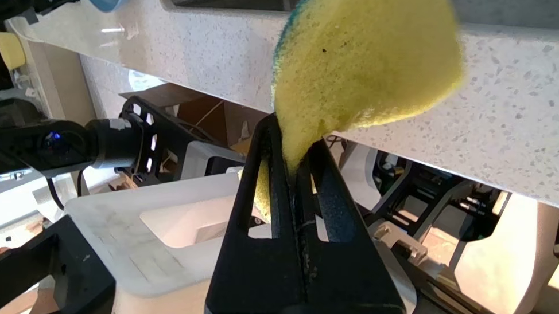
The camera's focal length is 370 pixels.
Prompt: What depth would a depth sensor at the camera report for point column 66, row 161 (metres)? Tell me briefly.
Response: Looks like 0.55 metres.

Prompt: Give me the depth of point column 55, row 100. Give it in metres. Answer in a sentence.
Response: That's 1.22 metres.

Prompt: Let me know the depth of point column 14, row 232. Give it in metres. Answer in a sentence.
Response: The depth is 3.26 metres.

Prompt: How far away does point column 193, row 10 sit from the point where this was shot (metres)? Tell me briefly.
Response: 0.45 metres from the camera.

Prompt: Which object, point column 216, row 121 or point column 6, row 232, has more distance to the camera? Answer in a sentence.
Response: That's point column 6, row 232.

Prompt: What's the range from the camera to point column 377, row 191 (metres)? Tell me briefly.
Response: Looks like 1.19 metres.

